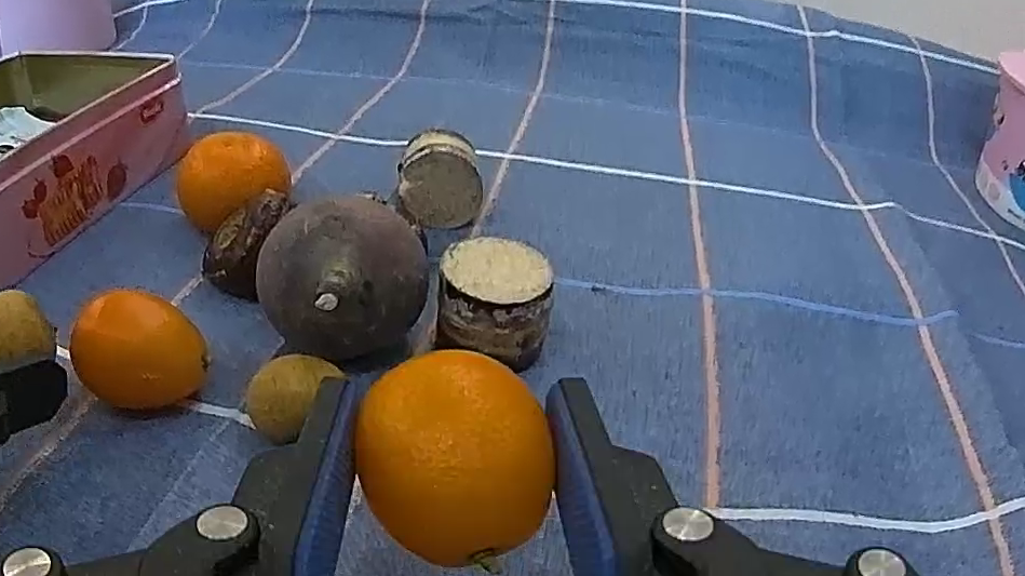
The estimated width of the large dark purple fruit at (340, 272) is 47 mm.
